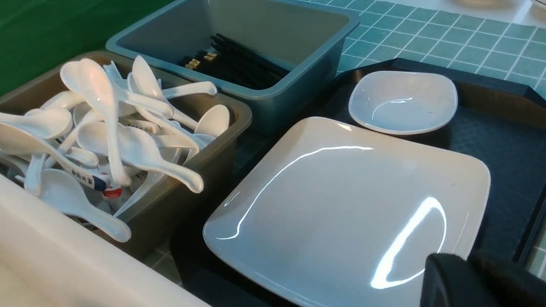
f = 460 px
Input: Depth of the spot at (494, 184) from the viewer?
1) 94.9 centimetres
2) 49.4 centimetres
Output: 2
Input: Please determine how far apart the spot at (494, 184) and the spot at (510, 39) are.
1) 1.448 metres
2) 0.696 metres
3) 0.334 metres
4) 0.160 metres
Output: 3
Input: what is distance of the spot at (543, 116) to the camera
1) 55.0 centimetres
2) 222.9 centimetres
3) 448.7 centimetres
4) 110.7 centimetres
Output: 1
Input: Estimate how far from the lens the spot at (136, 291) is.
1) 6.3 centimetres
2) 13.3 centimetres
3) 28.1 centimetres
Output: 3
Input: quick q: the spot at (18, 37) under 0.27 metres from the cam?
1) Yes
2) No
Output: 2
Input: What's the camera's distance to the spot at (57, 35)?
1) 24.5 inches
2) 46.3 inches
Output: 1
